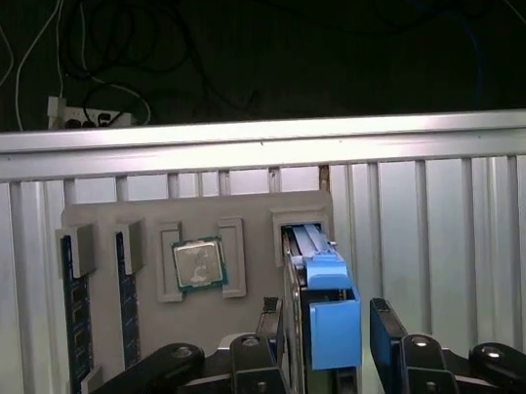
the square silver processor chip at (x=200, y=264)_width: 3.5 cm.
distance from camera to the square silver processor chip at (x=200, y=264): 28.5 cm.
